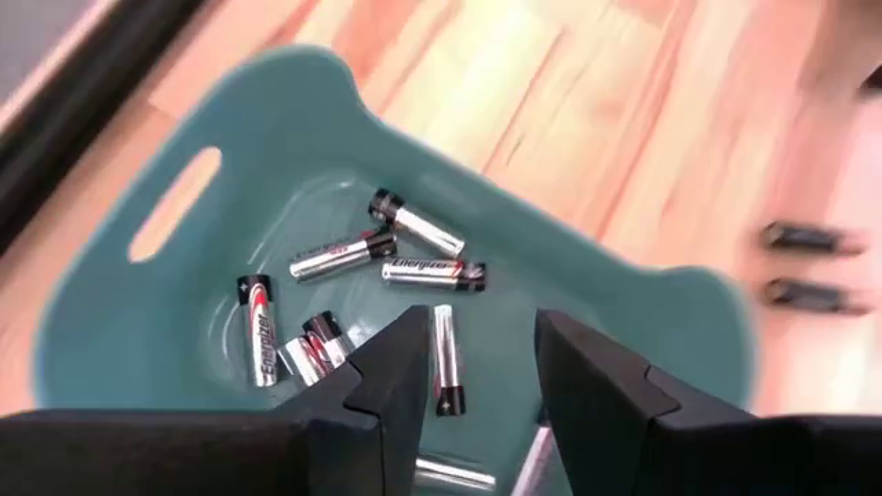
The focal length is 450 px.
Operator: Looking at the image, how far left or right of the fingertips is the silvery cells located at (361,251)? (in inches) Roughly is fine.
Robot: 2 inches left or so.
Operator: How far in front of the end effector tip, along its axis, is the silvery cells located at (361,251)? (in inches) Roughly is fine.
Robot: Roughly 4 inches ahead of the tips.
